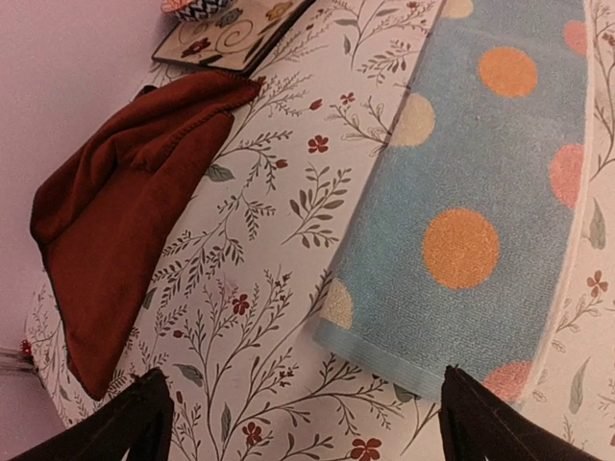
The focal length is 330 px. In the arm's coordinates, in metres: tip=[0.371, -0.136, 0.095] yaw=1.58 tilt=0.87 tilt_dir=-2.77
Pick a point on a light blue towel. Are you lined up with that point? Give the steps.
Light blue towel: at (449, 269)
Where the gripper would land if it went straight down: (367, 367)
Gap right in the image: about 0.049 m
Gap up in the image: about 0.052 m
Image right, in the arm's axes = (cos(yaw), sin(yaw)) = (cos(1.58), sin(1.58)) = (-0.009, 1.000)
Image up, in the arm's axes = (-sin(yaw), cos(yaw)) = (-1.000, -0.009)
Move = gap right * image right + gap up * image up = 0.049 * (-0.009, 1.000) + 0.052 * (-1.000, -0.009) = (-0.052, 0.049) m
Target = tip + move = (0.371, -0.136) + (-0.052, 0.049) = (0.319, -0.087) m
Length of the move = sqrt((-0.052)^2 + 0.049^2) = 0.071 m
Lined up (within 0.02 m)? 0.071 >= 0.02, so no
